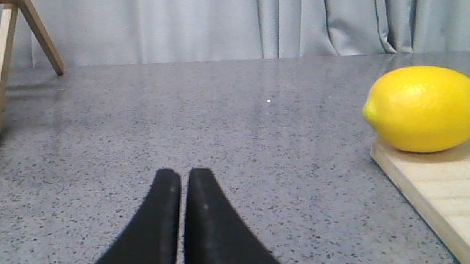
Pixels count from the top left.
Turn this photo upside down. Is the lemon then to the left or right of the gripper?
left
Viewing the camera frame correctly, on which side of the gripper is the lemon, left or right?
right
